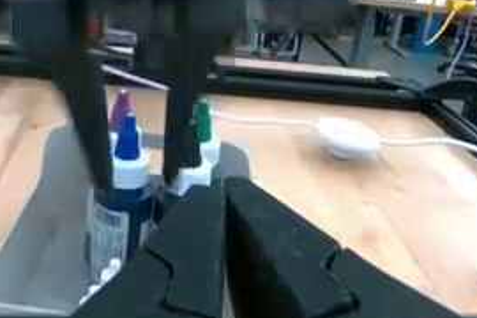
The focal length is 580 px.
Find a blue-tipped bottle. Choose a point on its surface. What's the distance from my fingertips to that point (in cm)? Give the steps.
Where the fingertips would meet: pixel (222, 198), depth: about 10.9 cm
Blue-tipped bottle: pixel (119, 219), depth: about 32.3 cm
Ahead = object depth - fingertip depth = 32.3 - 10.9 = 21.4 cm
Right of the fingertips: about -3.7 cm
Down from the fingertips: about 4.9 cm
Total distance = sqrt(ahead^2 + right^2 + down^2) = sqrt(21.4^2 + (-3.7)^2 + 4.9^2) = 22.3 cm
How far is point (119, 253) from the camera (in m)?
0.330
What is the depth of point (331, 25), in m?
0.222
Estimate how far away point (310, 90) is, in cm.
75.0
